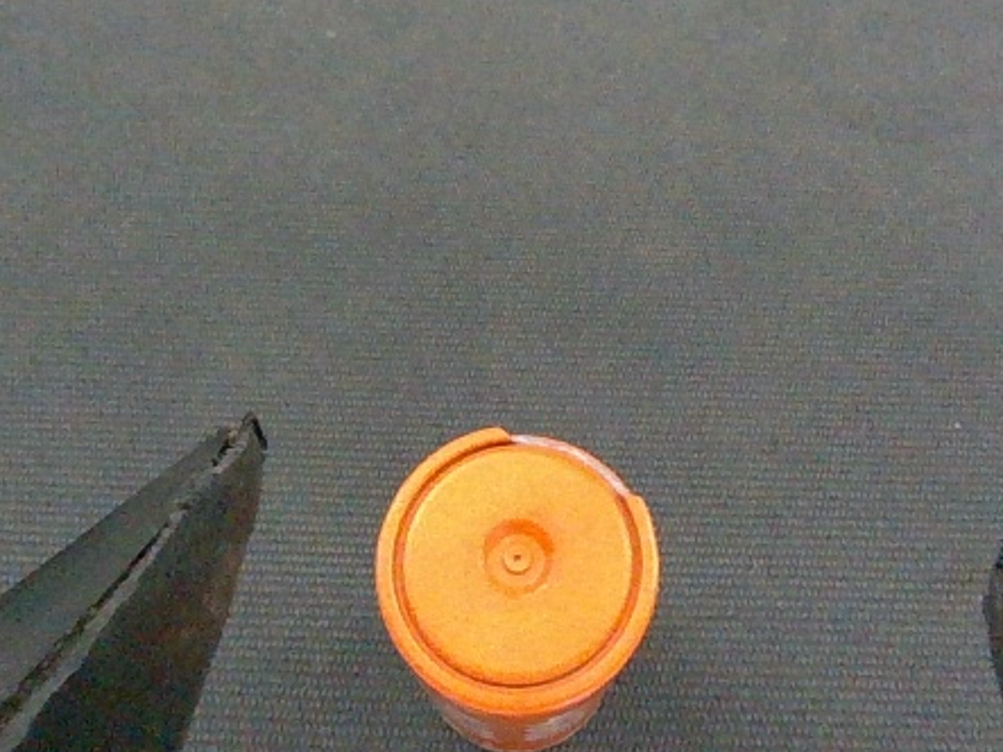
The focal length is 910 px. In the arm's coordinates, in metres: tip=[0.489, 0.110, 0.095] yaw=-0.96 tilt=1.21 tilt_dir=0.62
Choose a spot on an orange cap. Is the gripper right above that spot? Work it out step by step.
Orange cap: at (519, 590)
Where the gripper would land: (583, 606)
Offset right in the image ≈ -0.010 m
Offset up in the image ≈ 0.002 m
Image right, in the arm's axes = (cos(yaw), sin(yaw)) = (cos(-0.96), sin(-0.96)) = (0.574, -0.819)
Image up, in the arm's axes = (-sin(yaw), cos(yaw)) = (0.819, 0.574)
Move = offset right × image right + offset up × image up = -0.010 × (0.574, -0.819) + 0.002 × (0.819, 0.574) = (-0.004, 0.009) m
New position = tip + move = (0.489, 0.110) + (-0.004, 0.009) = (0.485, 0.119) m
Length of the move = √((-0.004)² + 0.009²) = 0.010 m
Lined up (within 0.02 m)? 0.010 < 0.02, so yes
